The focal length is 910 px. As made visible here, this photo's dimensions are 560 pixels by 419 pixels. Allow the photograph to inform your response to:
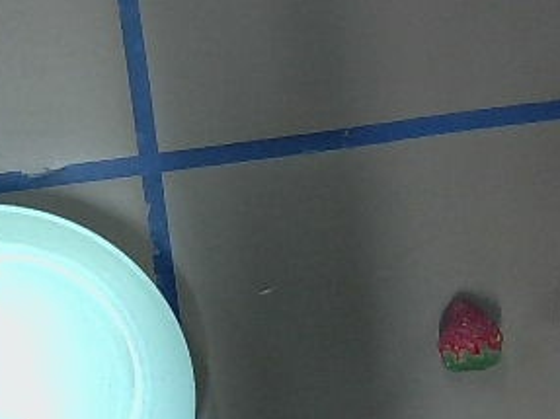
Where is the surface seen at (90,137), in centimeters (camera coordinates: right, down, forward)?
(-9.4, -3.6, 45.0)

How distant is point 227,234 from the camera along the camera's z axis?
0.465m

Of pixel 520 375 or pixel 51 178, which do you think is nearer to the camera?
pixel 51 178

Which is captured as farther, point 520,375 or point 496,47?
point 520,375

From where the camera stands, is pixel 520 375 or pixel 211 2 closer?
pixel 211 2

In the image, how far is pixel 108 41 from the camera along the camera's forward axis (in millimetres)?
443

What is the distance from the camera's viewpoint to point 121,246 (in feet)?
1.509

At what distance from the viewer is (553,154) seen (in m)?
0.477

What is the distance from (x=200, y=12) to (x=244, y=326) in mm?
161

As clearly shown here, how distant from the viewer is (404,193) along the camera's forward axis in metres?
0.471

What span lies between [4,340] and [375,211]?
20.0cm

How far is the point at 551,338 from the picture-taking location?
1.616 feet

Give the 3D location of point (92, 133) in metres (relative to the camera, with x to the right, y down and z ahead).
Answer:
(-0.093, -0.038, 0.449)

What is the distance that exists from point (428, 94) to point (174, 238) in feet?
0.484

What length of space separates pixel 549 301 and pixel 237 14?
222 millimetres

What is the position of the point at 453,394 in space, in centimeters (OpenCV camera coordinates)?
(9.3, 10.0, 49.2)

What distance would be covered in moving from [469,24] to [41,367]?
27.6cm

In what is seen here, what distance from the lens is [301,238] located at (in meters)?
0.469

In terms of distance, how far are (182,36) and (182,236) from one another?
0.100 metres

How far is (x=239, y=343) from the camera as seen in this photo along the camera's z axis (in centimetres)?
47.4

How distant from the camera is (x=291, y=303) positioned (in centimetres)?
47.4
